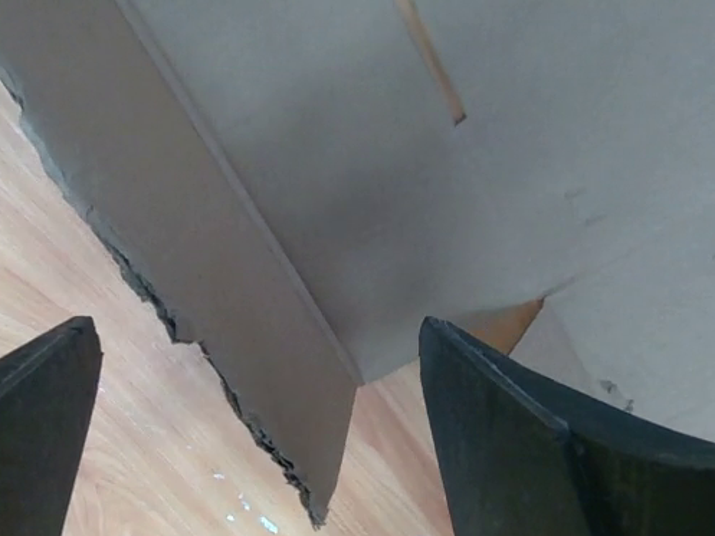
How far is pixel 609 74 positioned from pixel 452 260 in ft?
0.219

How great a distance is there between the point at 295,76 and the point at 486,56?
5.2 cm

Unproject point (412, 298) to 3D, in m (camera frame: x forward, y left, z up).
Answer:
(0.194, -0.016, -0.009)

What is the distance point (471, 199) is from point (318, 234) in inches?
1.79

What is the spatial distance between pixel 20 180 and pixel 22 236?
1.7cm

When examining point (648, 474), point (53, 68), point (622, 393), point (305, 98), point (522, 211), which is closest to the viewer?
point (648, 474)

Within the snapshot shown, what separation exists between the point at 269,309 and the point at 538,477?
0.087 m

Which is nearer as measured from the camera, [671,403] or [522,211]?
[522,211]

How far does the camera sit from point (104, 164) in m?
0.123

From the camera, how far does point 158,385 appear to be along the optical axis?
194 mm

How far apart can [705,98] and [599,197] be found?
1.51 inches

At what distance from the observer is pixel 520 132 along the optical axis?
0.183 meters

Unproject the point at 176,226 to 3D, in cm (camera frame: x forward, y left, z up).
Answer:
(14.0, 4.2, 1.0)

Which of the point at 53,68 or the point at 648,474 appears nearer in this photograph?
the point at 648,474

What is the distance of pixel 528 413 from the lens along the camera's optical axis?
100 mm

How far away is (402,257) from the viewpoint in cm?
19.0

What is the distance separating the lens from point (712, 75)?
0.186 meters

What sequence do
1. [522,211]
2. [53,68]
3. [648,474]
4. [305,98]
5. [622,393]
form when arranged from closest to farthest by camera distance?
[648,474] → [53,68] → [305,98] → [522,211] → [622,393]

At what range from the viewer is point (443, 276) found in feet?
0.635

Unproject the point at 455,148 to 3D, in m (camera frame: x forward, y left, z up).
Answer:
(0.182, -0.027, 0.034)

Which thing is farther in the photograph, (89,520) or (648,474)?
(89,520)

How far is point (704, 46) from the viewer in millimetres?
183

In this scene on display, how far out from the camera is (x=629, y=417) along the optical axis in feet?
0.313
